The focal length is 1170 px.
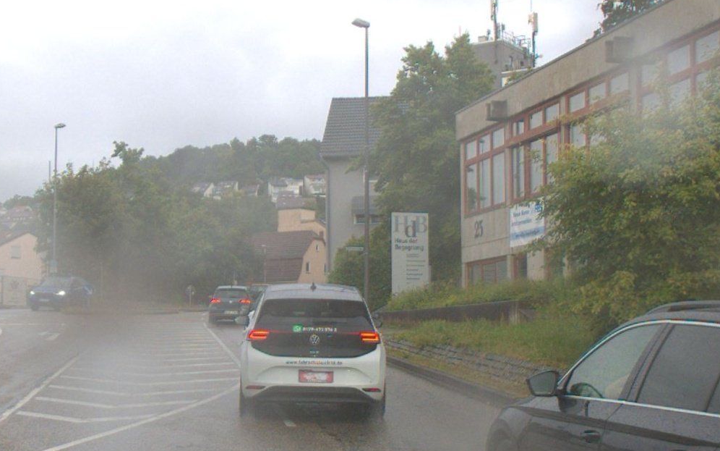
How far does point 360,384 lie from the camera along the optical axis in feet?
43.2

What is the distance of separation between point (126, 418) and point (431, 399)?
492 cm

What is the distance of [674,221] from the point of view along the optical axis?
579 inches

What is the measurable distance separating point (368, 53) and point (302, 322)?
29.3 metres

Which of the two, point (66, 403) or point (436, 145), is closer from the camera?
point (66, 403)

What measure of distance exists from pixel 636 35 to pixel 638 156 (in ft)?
49.9

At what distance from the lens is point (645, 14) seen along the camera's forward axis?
95.0 ft

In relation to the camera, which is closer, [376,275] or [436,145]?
[436,145]

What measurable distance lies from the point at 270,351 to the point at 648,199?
542 cm

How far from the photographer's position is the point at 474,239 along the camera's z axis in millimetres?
39169

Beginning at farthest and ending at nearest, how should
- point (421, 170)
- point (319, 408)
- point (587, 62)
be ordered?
point (421, 170) > point (587, 62) > point (319, 408)

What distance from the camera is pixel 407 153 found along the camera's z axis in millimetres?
43819

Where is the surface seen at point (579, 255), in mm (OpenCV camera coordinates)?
(2961, 405, 16215)

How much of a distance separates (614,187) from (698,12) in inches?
498

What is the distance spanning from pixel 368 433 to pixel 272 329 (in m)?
1.56

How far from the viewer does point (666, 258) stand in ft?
50.5

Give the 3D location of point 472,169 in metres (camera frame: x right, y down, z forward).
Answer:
(4.15, -1.99, 44.30)

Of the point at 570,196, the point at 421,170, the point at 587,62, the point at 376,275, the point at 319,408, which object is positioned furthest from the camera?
the point at 376,275

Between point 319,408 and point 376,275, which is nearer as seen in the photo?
point 319,408

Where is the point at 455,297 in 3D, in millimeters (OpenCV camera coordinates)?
(2796, 2024, 34793)

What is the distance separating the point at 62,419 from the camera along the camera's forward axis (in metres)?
12.7

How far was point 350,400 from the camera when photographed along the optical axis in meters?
13.2

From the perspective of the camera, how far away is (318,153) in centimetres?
5865
